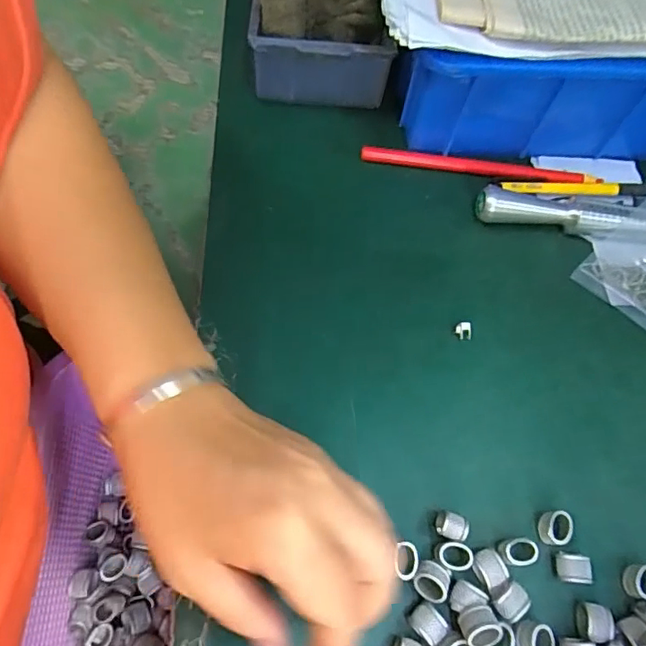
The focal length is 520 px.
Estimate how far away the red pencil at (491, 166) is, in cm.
35.1
